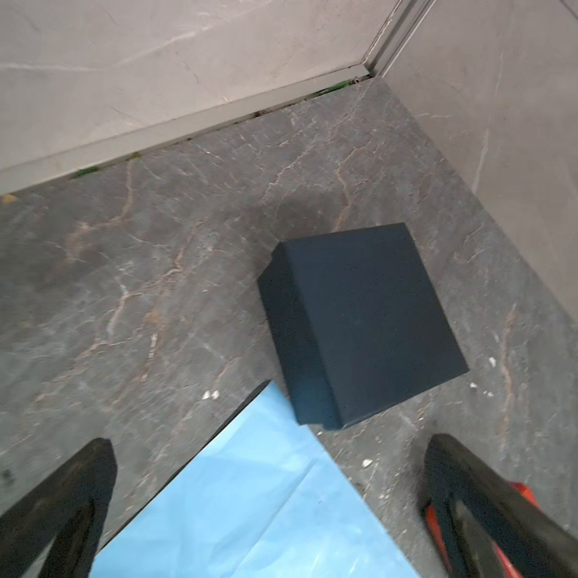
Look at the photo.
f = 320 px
Can you tell how far the gift box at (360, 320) is from the camera, in centimeters? -> 24.1 centimetres.
how far is the gift box off the gripper centerline, left or right, in centimeters? -> Right: 6.6 centimetres.
What is the remaining forward travel for the fingers to reach the wrapping paper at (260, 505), in centimeters? -> 8.1 centimetres.
